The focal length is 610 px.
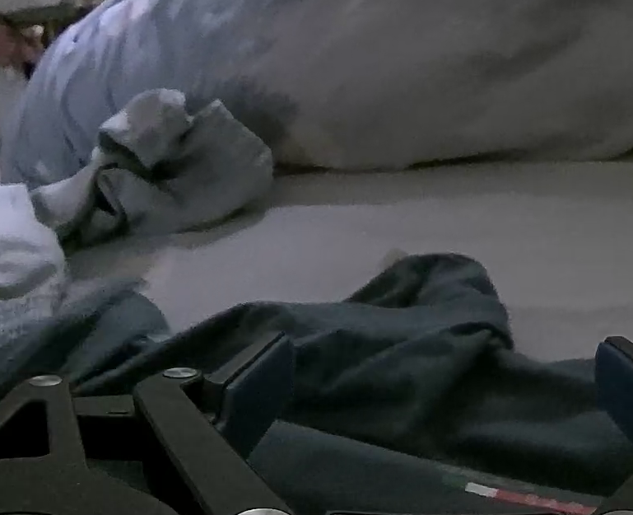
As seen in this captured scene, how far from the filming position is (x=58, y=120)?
0.853 meters

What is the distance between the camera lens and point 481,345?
25.0 cm

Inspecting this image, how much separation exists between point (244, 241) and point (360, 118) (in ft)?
0.540

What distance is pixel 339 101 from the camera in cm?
58.6

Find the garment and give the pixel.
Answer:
(418, 353)

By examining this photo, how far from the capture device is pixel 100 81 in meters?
0.777

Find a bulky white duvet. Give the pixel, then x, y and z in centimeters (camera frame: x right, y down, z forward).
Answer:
(577, 15), at (22.9, -21.8, 48.9)

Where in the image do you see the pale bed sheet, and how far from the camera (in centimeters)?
[616, 236], 36.7 centimeters

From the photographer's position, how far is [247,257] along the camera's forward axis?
1.619 ft

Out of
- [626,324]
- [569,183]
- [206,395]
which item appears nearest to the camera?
[206,395]

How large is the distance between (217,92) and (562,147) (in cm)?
37.2

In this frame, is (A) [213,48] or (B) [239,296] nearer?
(B) [239,296]

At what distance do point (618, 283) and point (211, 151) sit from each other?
0.392 metres

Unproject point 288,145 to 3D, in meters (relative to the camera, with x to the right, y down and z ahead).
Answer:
(-0.030, -0.114, 0.632)

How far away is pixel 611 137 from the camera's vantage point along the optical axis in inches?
19.15

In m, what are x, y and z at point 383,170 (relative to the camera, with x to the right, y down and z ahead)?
(0.065, -0.085, 0.598)

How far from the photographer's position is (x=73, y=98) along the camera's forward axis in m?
0.815

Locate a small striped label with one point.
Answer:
(518,498)

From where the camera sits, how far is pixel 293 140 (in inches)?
24.63

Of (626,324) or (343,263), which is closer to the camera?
(626,324)

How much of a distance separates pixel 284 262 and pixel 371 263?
75 mm

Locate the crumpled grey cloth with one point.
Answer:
(163,170)
